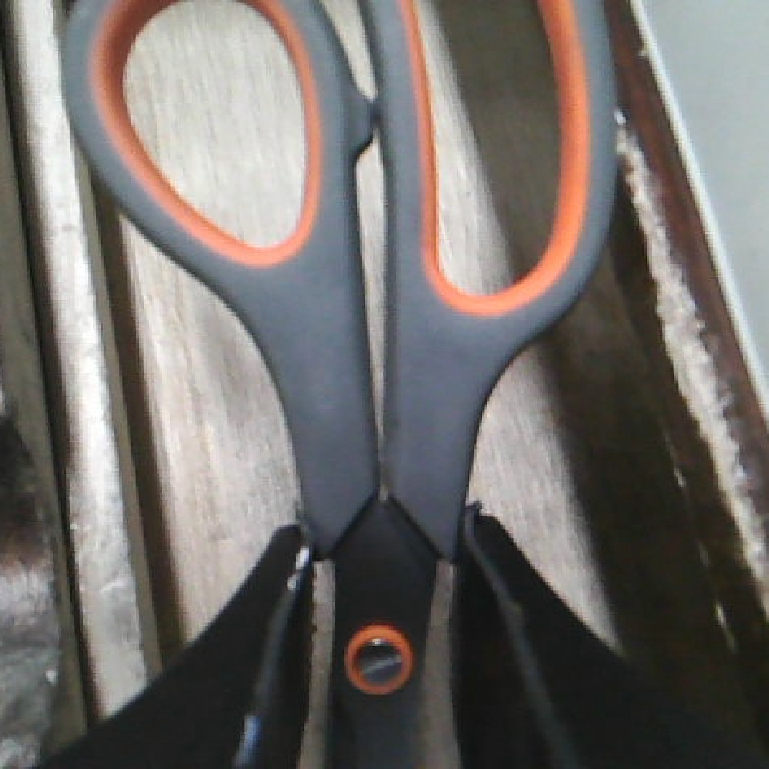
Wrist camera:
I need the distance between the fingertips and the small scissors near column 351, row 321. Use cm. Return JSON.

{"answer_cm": 4.3}

